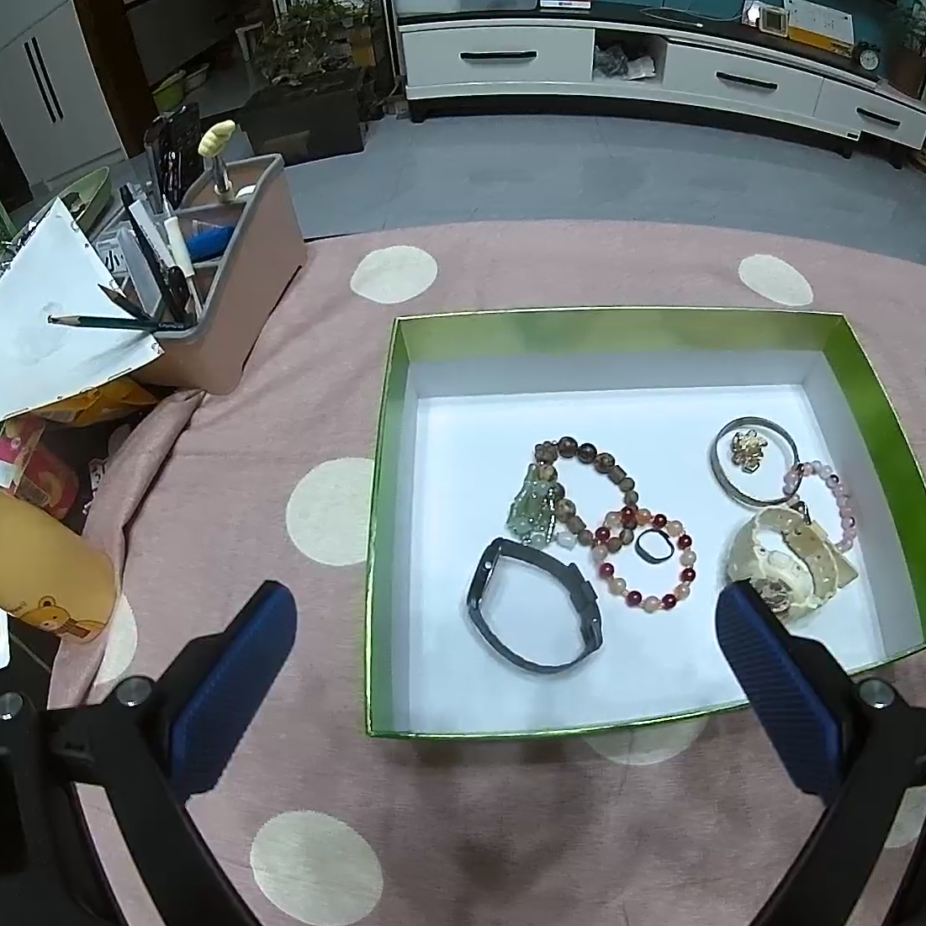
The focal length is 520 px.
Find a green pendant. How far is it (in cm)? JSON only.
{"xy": [529, 524], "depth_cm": 27.3}
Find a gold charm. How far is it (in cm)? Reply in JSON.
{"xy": [748, 447], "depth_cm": 29.2}
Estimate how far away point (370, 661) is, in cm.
17.6
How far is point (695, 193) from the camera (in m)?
1.29
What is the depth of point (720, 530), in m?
0.28
